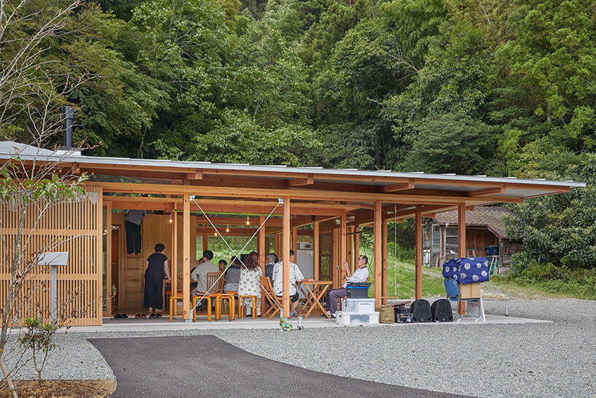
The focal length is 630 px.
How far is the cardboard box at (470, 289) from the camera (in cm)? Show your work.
Edge pixels: (459, 290), (481, 290)
Actual span ≈ 37.1 cm
Span in the image = 481 - 459 = 22 px
Distance from the camera = focal length * actual span / span in the image = 630 * 37.1 / 22 = 1062.4 cm
